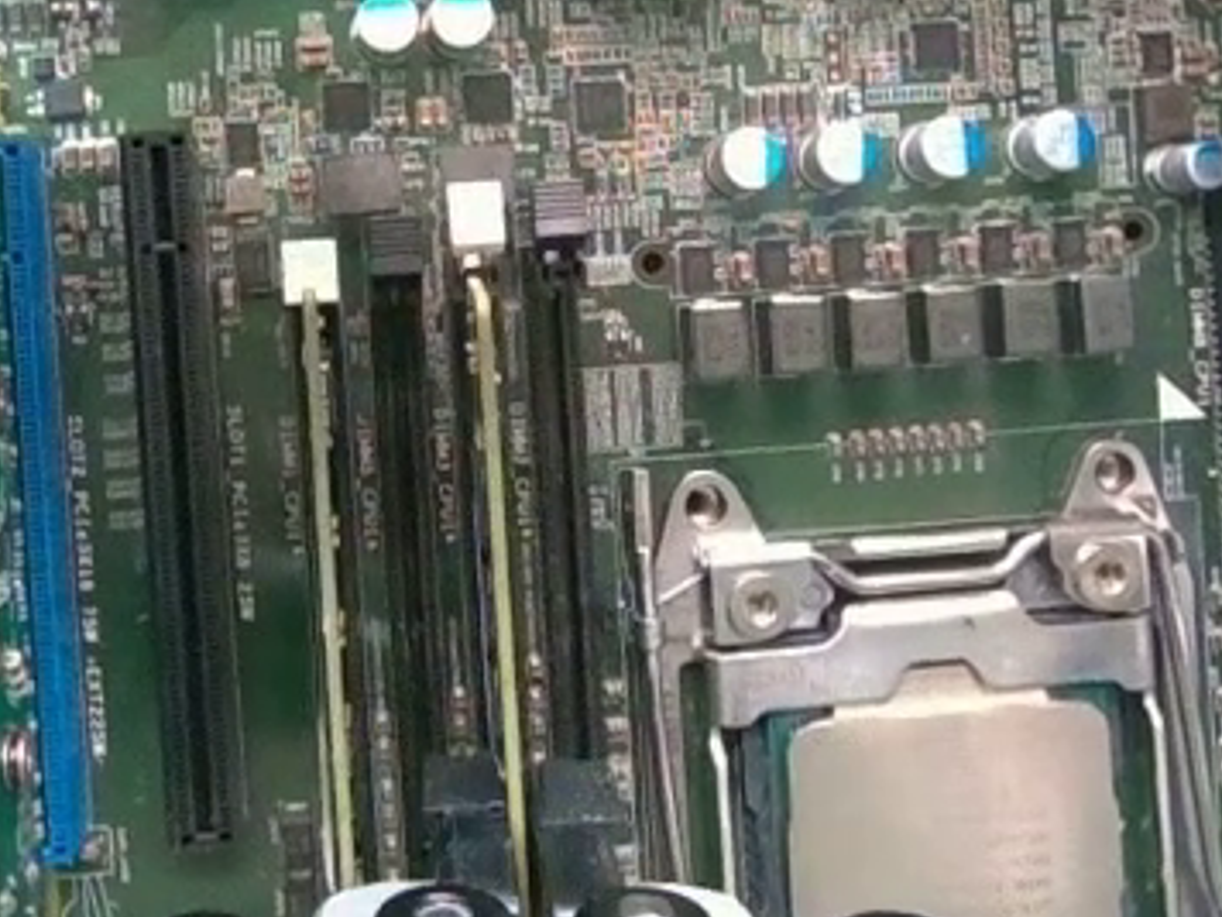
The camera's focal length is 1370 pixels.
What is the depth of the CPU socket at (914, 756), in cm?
18.7
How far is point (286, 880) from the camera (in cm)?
17.8
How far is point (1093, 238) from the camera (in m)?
0.183
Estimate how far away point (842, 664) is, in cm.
17.5
